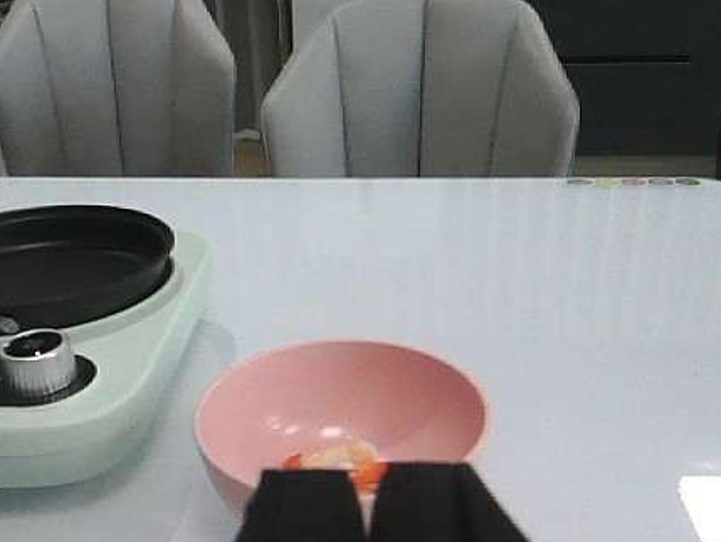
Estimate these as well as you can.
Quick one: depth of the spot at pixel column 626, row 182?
Around 0.88 m.

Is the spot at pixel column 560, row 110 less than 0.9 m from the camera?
no

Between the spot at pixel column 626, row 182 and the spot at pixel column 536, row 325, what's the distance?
About 0.36 m.

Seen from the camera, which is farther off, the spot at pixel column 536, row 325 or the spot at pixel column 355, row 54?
The spot at pixel column 355, row 54, I'd say.

